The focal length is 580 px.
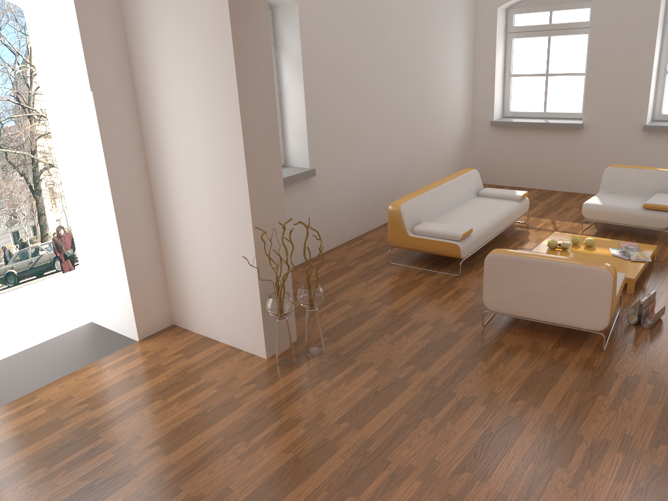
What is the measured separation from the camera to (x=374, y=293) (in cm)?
540

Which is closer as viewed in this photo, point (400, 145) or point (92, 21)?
point (92, 21)

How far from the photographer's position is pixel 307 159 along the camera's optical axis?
20.1 ft

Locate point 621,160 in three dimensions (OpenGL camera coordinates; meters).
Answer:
(3.94, 1.24, -7.94)

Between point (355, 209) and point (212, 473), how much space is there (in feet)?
13.9

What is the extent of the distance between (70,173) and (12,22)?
2082mm

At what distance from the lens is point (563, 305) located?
420cm

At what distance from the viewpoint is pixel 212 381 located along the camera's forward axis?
411 cm

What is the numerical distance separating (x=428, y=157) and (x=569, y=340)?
430 centimetres

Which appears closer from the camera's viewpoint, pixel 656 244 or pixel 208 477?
pixel 208 477

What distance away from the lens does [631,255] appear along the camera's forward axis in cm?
550

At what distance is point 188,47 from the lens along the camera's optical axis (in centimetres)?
388

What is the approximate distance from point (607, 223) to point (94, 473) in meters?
5.70

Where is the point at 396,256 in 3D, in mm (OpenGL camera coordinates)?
(689, -61, -6329)

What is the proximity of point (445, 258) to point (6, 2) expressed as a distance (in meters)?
5.01

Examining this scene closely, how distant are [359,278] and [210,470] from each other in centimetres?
287

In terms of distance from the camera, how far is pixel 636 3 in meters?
7.30

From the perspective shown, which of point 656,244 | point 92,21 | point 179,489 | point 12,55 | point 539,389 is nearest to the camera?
point 179,489

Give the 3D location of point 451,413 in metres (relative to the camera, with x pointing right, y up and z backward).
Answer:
(0.73, -1.01, -3.60)

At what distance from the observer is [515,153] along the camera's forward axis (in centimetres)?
882

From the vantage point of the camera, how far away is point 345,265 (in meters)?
6.15

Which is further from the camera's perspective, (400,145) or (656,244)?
(400,145)

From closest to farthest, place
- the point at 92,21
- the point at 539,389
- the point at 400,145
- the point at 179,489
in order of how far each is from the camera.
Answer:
the point at 179,489 < the point at 539,389 < the point at 92,21 < the point at 400,145
